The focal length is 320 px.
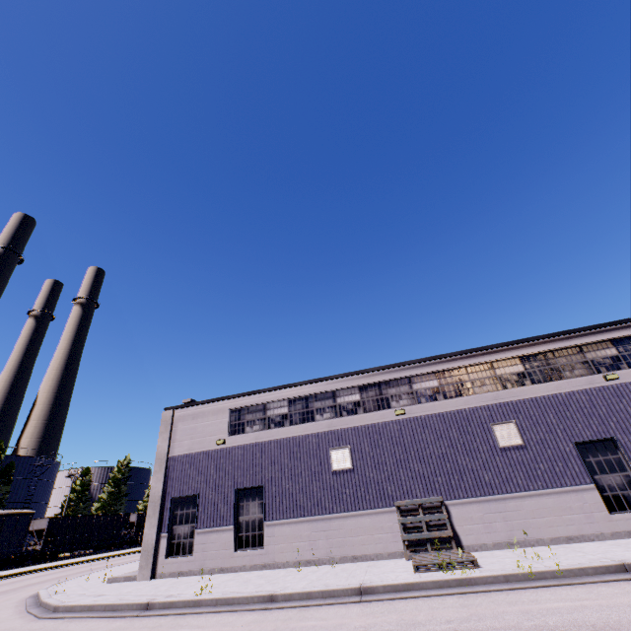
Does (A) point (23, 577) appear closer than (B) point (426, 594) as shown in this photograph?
No

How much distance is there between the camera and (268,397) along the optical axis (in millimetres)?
17297

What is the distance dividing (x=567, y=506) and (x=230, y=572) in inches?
550

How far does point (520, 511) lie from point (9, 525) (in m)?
45.2

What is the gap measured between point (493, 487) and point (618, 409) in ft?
20.0

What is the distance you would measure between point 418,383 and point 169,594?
12.9 meters

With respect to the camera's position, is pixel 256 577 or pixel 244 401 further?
pixel 244 401

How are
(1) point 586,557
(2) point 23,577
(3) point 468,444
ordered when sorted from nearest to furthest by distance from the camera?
(1) point 586,557 → (3) point 468,444 → (2) point 23,577

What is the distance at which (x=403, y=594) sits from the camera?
27.9 ft

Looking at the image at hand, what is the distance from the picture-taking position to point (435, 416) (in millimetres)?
14648

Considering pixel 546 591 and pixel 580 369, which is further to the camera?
pixel 580 369

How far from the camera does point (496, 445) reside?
13.5 meters

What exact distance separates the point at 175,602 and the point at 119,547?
45983 millimetres

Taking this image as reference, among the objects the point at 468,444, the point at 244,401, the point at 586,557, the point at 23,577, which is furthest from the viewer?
the point at 23,577

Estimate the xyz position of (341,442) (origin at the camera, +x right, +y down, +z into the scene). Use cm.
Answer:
(126, 610, 1519)

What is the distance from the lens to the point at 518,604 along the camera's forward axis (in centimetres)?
696

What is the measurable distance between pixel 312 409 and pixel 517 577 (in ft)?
32.9

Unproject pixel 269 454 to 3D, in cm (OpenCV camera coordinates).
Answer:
(-230, 694, 1580)

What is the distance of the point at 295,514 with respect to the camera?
14.2 metres

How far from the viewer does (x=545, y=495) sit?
12.3 metres

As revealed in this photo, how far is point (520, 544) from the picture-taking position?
11766mm

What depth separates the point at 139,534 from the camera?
4600 cm

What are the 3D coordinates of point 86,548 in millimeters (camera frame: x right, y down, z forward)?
(-27950, 28431, 38469)
